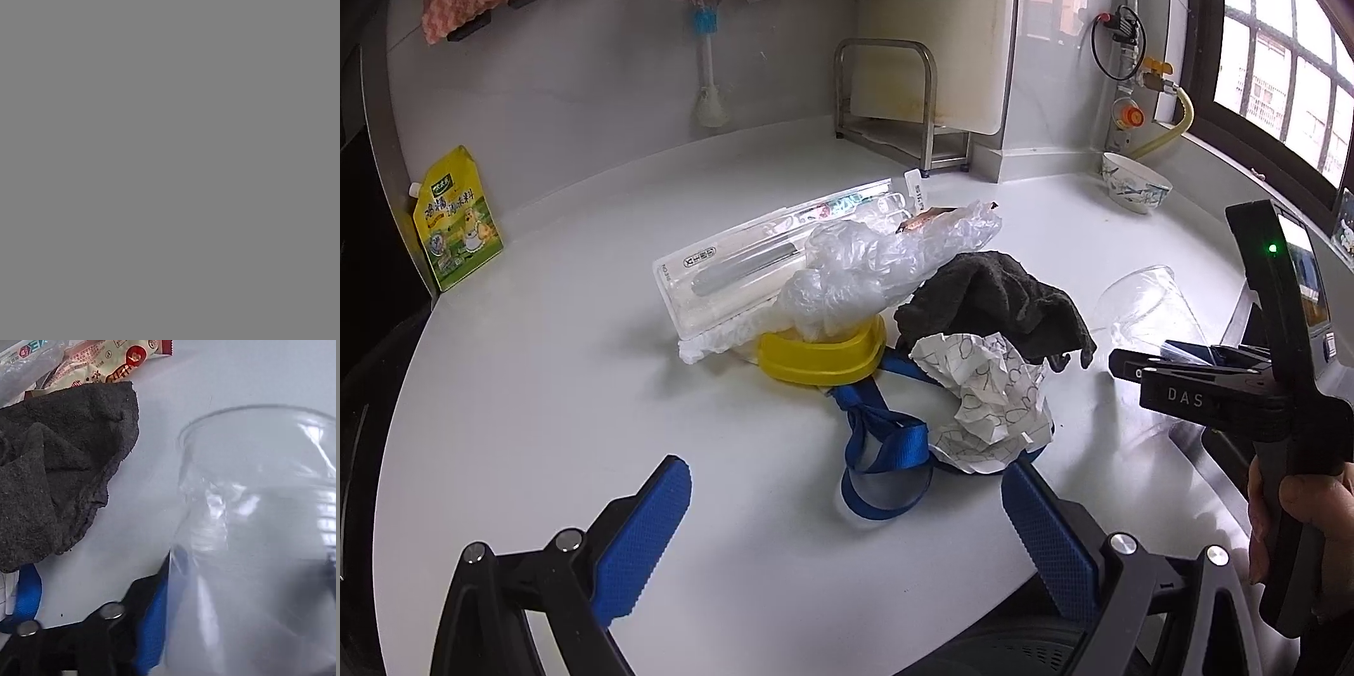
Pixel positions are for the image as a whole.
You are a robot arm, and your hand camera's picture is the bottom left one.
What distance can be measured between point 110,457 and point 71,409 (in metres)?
0.038

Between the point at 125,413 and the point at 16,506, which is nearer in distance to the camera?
the point at 16,506

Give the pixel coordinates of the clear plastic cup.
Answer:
(267, 543)

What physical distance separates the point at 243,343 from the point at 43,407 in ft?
0.524

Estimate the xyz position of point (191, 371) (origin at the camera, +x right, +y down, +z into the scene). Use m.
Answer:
(0.013, -0.097, 0.201)

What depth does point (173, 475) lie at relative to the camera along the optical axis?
0.513 ft

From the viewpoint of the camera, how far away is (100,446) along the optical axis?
15.9 centimetres

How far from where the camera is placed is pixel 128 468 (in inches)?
6.58

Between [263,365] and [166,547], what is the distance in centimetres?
14.5

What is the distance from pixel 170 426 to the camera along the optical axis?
17.5 centimetres

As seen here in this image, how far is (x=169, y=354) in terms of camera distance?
0.716 ft

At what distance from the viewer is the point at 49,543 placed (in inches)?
4.25

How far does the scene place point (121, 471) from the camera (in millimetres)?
167

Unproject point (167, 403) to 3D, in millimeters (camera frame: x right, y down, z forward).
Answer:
(-3, -67, 187)

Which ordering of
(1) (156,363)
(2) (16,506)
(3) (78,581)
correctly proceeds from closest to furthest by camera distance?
(2) (16,506) < (3) (78,581) < (1) (156,363)

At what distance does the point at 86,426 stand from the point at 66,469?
0.087 feet

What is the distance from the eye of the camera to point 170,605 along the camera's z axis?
3.85 inches

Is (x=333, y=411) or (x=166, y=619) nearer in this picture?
(x=166, y=619)
